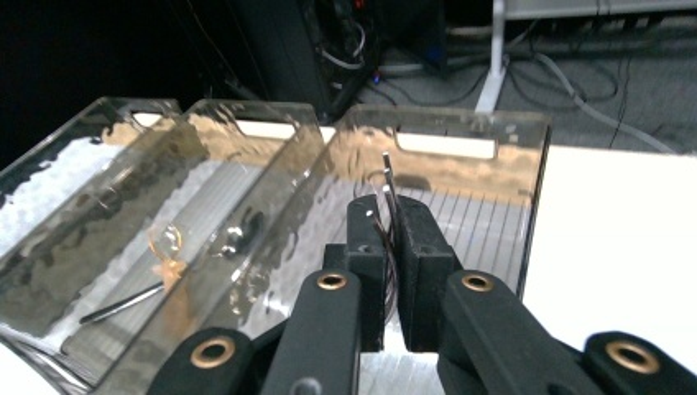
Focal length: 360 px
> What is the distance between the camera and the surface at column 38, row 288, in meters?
0.308 m.
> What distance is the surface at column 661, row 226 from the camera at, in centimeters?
26.2 cm.
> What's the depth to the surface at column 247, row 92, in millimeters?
1461 mm.
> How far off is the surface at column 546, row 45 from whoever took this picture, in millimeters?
1590 mm.
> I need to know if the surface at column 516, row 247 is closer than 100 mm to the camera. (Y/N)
N.
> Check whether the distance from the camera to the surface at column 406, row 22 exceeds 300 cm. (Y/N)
N.
